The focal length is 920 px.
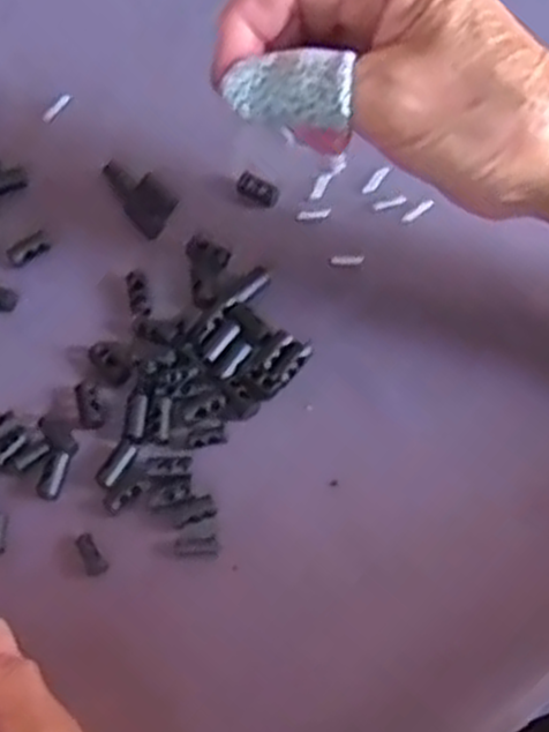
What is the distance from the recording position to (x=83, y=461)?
36.2cm

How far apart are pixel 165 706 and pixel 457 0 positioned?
0.25 m

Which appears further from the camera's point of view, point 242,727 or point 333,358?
point 333,358

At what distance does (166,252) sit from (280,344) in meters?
0.07

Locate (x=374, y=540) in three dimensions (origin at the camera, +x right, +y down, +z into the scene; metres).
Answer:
(0.039, 0.069, 0.354)

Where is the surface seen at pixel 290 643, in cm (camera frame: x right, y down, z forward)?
(0.6, 10.5, 33.7)

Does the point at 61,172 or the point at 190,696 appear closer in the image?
the point at 190,696

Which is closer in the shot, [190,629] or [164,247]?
[190,629]

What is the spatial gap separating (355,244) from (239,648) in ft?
0.59

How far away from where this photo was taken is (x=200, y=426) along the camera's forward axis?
1.206ft

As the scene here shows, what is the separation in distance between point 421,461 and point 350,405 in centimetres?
3.6

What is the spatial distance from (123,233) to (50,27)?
128mm

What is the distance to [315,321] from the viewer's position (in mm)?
387

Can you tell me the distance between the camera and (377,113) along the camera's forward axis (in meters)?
0.31

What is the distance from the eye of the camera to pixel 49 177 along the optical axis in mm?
425

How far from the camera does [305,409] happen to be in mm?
373

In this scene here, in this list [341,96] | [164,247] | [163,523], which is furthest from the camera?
[164,247]

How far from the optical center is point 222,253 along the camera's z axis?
1.330 ft

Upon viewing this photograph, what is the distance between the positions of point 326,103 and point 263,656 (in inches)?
7.61

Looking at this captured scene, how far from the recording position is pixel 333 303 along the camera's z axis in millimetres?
392

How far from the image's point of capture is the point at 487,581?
351 millimetres

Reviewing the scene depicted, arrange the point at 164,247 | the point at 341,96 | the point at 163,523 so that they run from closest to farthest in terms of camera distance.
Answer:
the point at 341,96 < the point at 163,523 < the point at 164,247

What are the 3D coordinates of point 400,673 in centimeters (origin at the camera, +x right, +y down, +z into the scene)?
(4.8, 11.7, 34.0)
